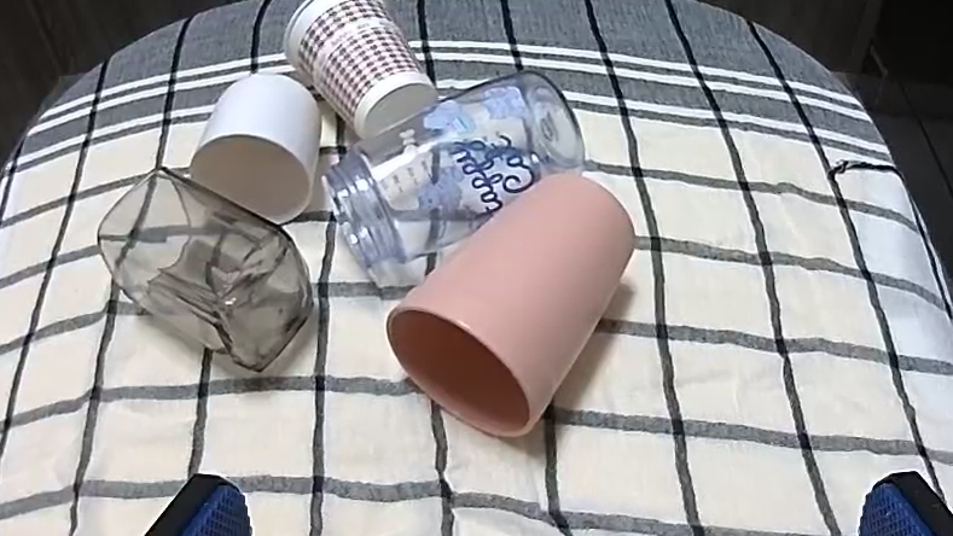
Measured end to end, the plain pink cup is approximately 12.3 cm.
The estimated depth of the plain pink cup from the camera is 28.1 cm.
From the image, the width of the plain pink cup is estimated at 6.6 cm.
